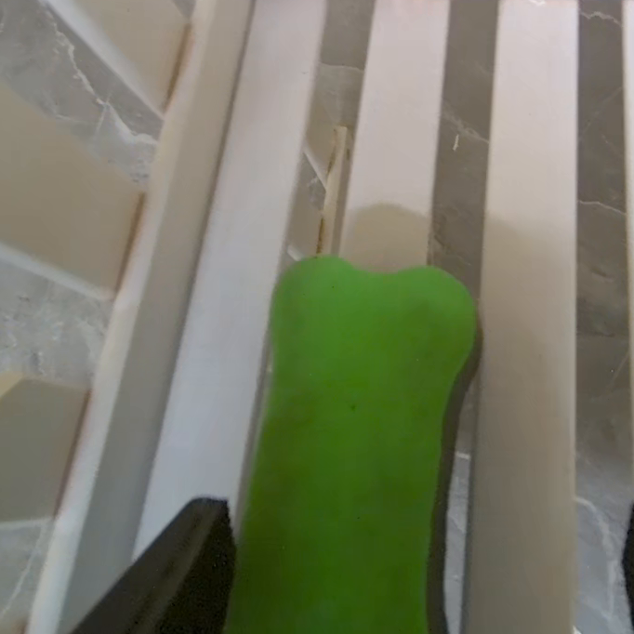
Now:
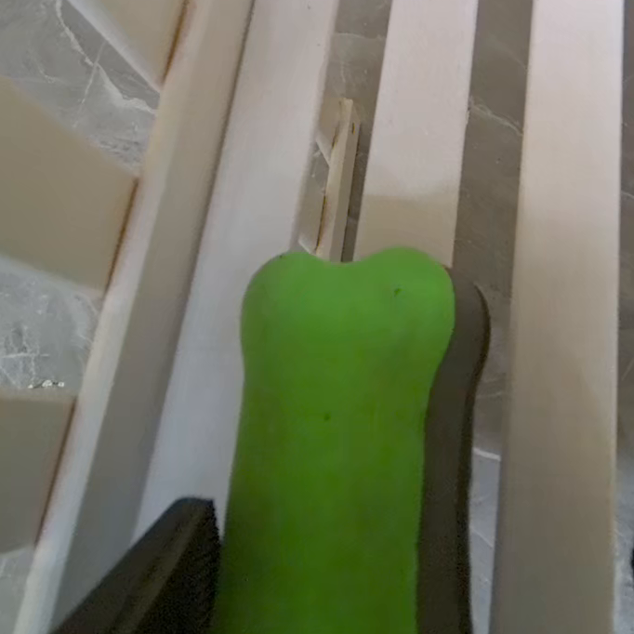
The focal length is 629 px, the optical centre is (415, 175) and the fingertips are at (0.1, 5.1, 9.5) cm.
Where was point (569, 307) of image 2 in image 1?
[530, 301]
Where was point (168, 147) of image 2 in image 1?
[171, 164]
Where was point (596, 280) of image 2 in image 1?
[555, 275]
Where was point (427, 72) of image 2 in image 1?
[401, 94]
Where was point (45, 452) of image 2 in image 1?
[62, 435]
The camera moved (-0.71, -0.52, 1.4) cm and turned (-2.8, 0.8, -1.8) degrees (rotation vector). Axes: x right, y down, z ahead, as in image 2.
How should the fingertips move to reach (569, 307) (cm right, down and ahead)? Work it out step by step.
Match in image 1: (530, 301)
Lens distortion: small
Without the rotation = (530, 301) rotated by (2.8, -0.8, 1.8) degrees = (517, 272)
Shift in x = 517 − 569 = -52 px
Pixels from centre = 517 − 415 = 102 px
Depth = (focal length × move right − pixels from centre × move ahead) ÷ shift = (629 × (-0.71) − 102 × 1.4) ÷ (-52) = (-446.59 − 142.8) ÷ (-52) = -589.39 ÷ (-52) = 11.3 cm
Right of the camera ≈ 2.8 cm
Down from the camera ≈ 2.2 cm
Offset = (right, down, depth) − fingertips = (2.8, 2.2, 11.3) − (0.1, 5.1, 9.5) = (2.7, -2.9, 1.8) cm
Would closing now pinch that exact spot? no
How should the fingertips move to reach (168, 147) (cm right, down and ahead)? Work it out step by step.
Match in image 1: (171, 164)
Lens distortion: small
Without the rotation = (171, 164) rotated by (2.8, -0.8, 1.8) degrees = (161, 125)
Shift in y = 125 − 147 = -22 px
Pixels from centre = 125 − 175 = -50 px
Depth = (focal length × move down − pixels from centre × move ahead) ÷ shift = (629 × (-0.52) − (-50) × 1.4) ÷ (-22) = (-327.08 − (-70)) ÷ (-22) = -257.08 ÷ (-22) = 11.7 cm
Right of the camera = (x − centre x) × depth ÷ focal length = (168 − 415) × 11.7 ÷ 629 = -4.6 cm
Down from the camera = (y − centre y) × depth ÷ focal length = (147 − 175) × 11.7 ÷ 629 = -0.5 cm
Offset = (right, down, depth) − fingertips = (-4.6, -0.5, 11.7) − (0.1, 5.1, 9.5) = (-4.7, -5.6, 2.2) cm
Would closing now pinch that exact spot? no
